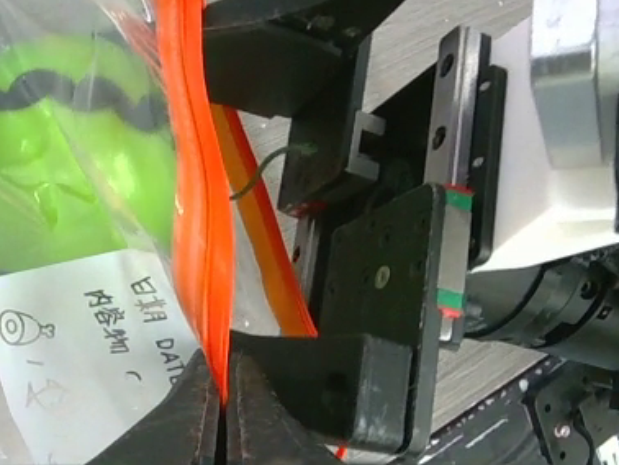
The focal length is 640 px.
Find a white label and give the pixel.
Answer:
(90,338)

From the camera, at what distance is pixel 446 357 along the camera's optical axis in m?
0.434

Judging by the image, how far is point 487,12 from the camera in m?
0.450

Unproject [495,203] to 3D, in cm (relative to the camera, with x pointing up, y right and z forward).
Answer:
(0.6, 4.2, 15.4)

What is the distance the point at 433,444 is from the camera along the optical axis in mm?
428

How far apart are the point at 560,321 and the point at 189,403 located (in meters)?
0.129

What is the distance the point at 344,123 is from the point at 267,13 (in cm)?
3.9

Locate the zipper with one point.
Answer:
(190,158)

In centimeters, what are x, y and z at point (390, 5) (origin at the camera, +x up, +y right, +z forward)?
(6.1, 2.1, 18.3)

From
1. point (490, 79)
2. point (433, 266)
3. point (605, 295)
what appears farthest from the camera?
point (605, 295)

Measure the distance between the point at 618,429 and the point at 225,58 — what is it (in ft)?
1.459

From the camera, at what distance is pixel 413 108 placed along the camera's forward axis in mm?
193

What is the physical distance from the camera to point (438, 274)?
144 mm

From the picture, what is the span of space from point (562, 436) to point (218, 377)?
421 mm

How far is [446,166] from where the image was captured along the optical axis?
0.161m

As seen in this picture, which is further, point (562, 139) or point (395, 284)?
point (395, 284)

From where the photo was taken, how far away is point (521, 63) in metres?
0.160

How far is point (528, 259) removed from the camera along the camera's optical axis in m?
0.153
